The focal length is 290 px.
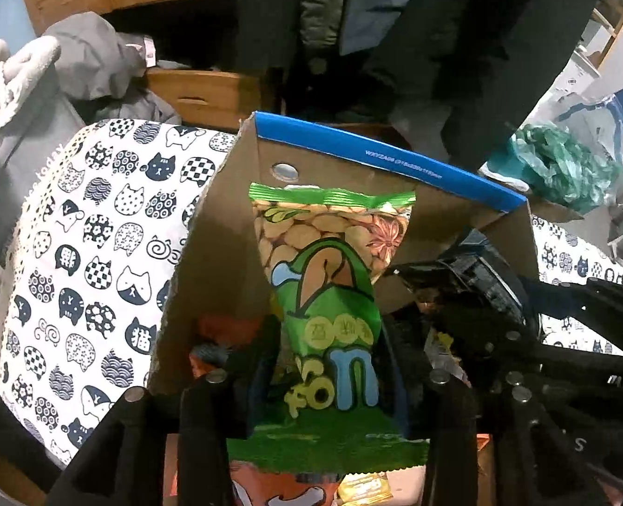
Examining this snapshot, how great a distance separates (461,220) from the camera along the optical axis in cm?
23.0

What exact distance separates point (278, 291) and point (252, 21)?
45.1cm

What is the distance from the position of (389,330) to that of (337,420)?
3.9 cm

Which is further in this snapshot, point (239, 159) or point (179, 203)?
point (179, 203)

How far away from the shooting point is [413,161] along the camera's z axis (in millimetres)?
181

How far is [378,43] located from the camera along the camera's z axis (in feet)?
1.232

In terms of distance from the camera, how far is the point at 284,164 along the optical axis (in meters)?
0.221

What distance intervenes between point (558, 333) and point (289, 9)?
0.601 m

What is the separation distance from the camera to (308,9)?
30.9 cm

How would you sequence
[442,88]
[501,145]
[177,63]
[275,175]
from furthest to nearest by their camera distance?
[177,63]
[442,88]
[501,145]
[275,175]

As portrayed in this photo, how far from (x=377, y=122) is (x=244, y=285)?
588mm

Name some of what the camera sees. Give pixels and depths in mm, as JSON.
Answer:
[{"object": "green peanut snack bag", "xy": [332, 288], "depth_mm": 106}, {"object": "open cardboard box", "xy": [383, 163], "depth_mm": 190}, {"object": "cat-print cloth", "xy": [91, 260], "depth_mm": 236}]

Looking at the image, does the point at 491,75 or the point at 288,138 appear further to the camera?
the point at 491,75

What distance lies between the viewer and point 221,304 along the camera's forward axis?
0.194 meters

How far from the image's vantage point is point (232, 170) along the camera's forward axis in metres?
0.173

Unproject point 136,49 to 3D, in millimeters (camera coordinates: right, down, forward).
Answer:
(-403, -453, 427)

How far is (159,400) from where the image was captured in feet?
0.248

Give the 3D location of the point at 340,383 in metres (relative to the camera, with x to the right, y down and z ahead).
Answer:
(0.010, 0.046, 0.093)
